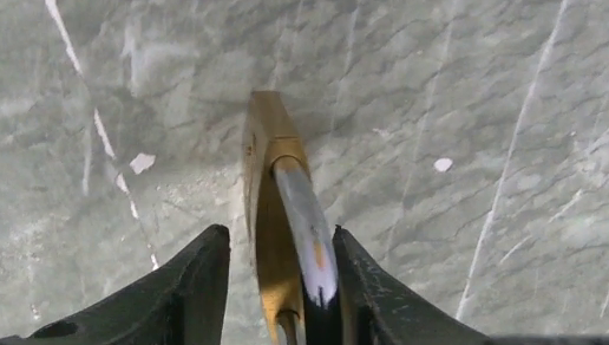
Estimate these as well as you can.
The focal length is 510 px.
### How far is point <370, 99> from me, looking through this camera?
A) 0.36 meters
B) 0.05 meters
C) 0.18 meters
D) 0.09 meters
C) 0.18 meters

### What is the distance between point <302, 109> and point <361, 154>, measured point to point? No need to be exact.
0.03 meters

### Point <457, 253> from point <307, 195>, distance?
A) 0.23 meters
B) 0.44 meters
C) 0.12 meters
C) 0.12 meters

